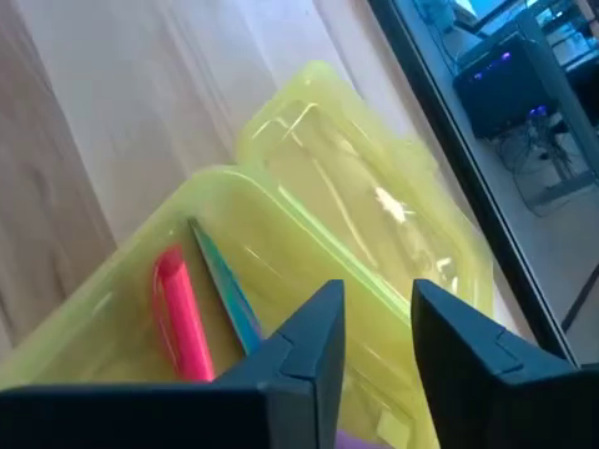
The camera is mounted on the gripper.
The point at (497, 147) appears at a camera distance of 2722 millimeters.
The point at (529, 202) appears at a camera distance of 2767 millimeters.
The point at (297, 41) appears at a camera distance of 313 millimeters.
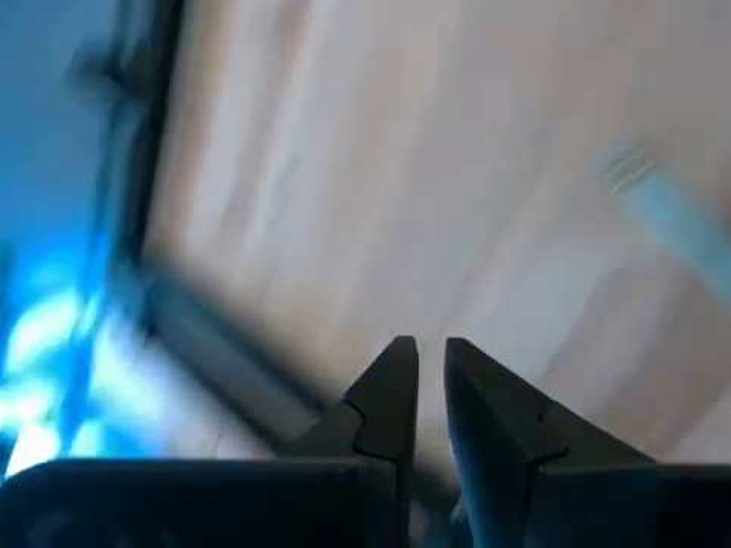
The point at (197, 364) appears at a camera distance of 373 millimeters.
The point at (681, 490) appears at a camera distance of 34 millimeters.
The point at (121, 122) appears at a camera distance of 357 millimeters.
